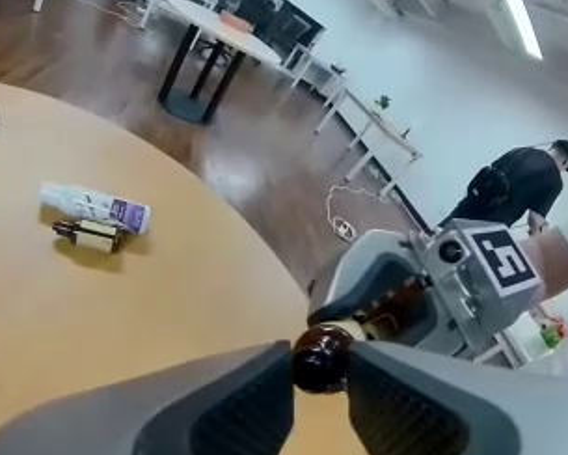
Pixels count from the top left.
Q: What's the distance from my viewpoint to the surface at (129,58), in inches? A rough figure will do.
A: 94
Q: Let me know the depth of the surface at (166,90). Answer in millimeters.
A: 2139
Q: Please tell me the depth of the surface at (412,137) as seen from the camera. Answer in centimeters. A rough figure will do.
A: 400
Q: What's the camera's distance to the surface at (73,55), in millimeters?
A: 1881
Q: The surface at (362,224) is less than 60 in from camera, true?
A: No
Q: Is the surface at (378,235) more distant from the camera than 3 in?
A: Yes
